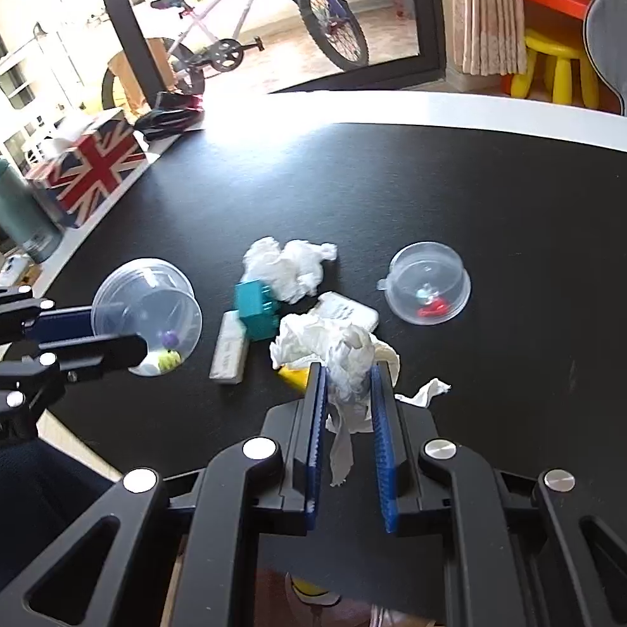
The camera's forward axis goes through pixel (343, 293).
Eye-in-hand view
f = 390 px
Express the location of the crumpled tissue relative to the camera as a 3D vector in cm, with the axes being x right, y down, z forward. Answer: (0.0, 2.3, 11.0)
